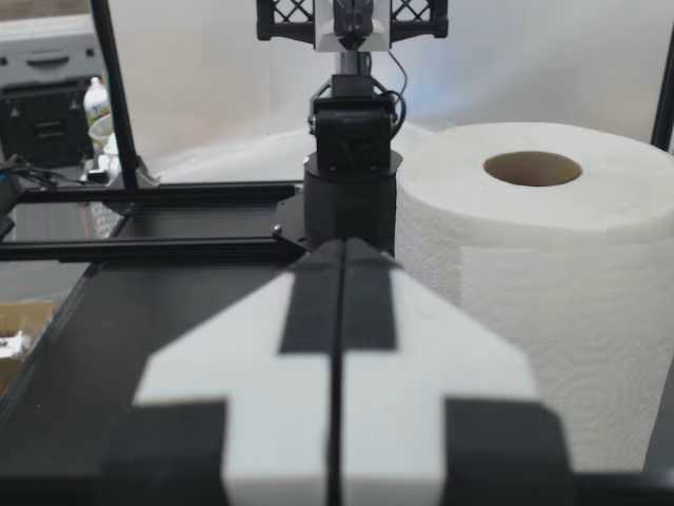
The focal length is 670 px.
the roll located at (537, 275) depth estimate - 10.5 in.
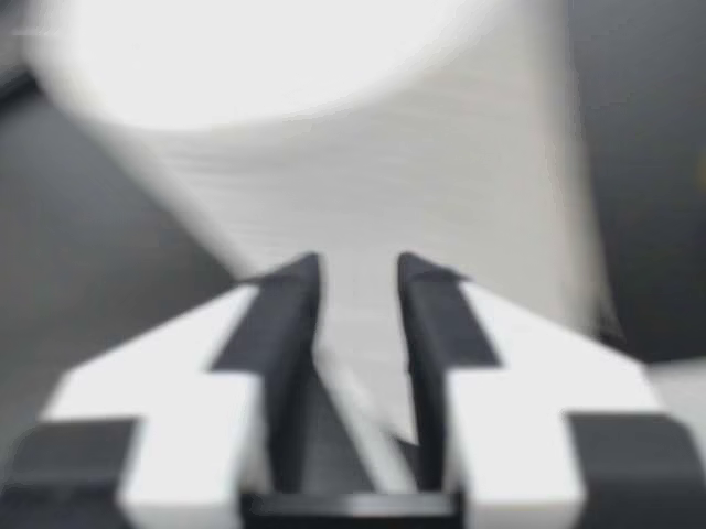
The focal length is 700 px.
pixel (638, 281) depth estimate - 15.7 in.
